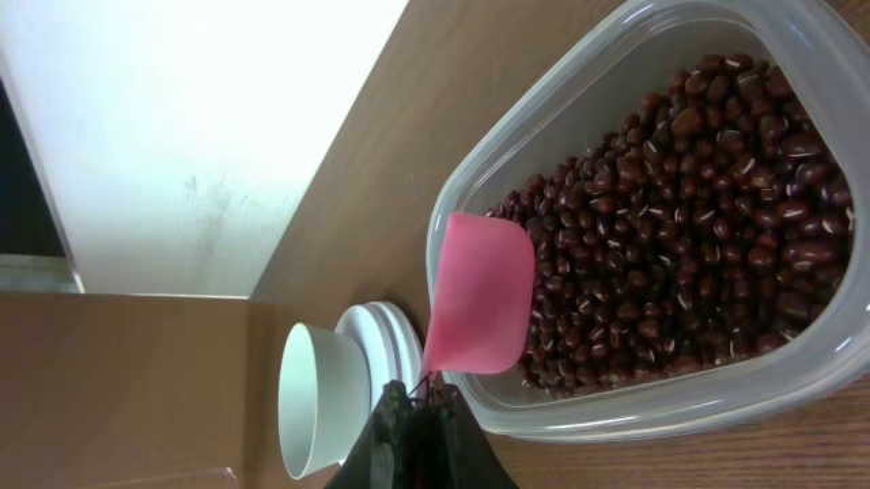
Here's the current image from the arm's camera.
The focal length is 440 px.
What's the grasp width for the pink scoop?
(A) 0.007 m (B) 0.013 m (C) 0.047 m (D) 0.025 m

D

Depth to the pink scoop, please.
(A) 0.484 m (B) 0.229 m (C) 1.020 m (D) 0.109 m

D

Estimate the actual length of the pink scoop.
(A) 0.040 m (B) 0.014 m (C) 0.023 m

A

